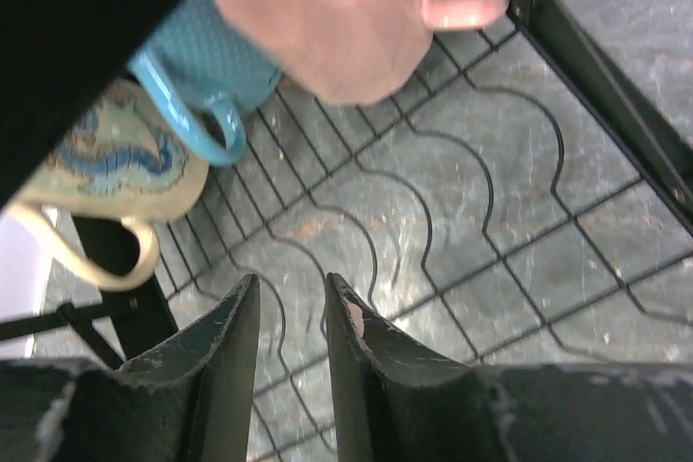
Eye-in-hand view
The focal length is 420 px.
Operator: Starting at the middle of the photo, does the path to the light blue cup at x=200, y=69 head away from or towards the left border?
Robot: Towards.
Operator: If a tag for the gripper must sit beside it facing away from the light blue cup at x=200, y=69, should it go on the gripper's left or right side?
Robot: Right.
